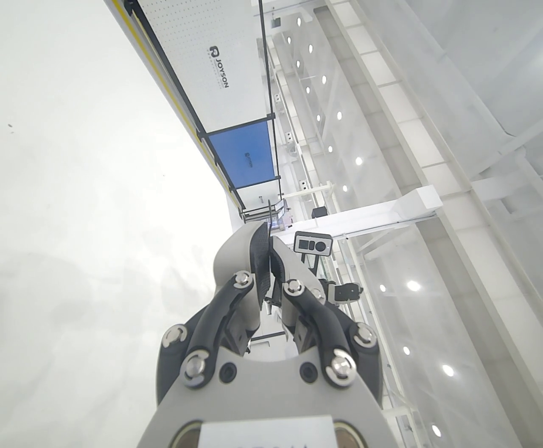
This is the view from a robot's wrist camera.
what depth is the surface at x=118, y=190 at
[meters]
=> Approx. 0.22 metres
what depth is the surface at x=158, y=244 at
[meters]
=> Approx. 0.27 metres
what depth is the surface at x=458, y=216 at
[meters]
=> Approx. 2.47 metres
what depth is the surface at x=283, y=112 at
[meters]
=> Approx. 5.11 metres
